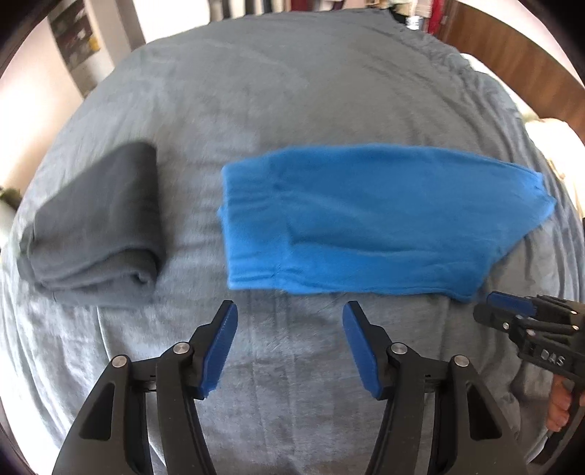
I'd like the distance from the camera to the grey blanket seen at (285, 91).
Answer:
The z-distance from the camera to the grey blanket seen at (285, 91) is 314 mm.
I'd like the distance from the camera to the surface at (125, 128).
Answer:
The z-distance from the camera to the surface at (125, 128) is 304 mm.
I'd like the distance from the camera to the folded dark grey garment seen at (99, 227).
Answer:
The z-distance from the camera to the folded dark grey garment seen at (99, 227) is 166 mm.
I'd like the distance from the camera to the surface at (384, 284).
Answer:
The z-distance from the camera to the surface at (384, 284) is 186 mm.
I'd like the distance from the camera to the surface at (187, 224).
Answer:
The z-distance from the camera to the surface at (187, 224) is 221 mm.
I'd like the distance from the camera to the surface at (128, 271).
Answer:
The z-distance from the camera to the surface at (128, 271) is 165 mm.
